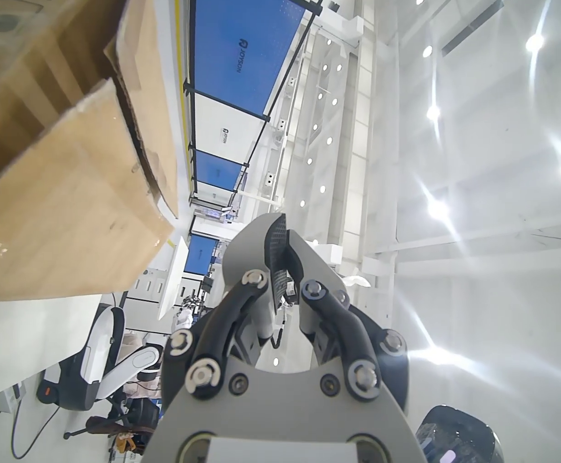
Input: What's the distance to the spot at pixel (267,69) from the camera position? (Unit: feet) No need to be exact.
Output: Roughly 7 feet.
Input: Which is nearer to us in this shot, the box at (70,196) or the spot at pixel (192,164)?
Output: Should be the box at (70,196).
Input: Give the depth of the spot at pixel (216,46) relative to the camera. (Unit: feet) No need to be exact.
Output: Approximately 7 feet.
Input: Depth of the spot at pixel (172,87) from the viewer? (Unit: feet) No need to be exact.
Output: 7 feet.
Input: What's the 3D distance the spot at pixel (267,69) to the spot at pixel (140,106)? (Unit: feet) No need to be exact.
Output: roughly 9 feet
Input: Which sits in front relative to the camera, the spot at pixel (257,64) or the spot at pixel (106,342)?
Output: The nearer one is the spot at pixel (106,342).
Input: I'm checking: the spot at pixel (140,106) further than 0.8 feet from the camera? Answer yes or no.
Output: No.
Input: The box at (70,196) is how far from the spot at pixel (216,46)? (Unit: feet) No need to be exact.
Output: Close to 9 feet.
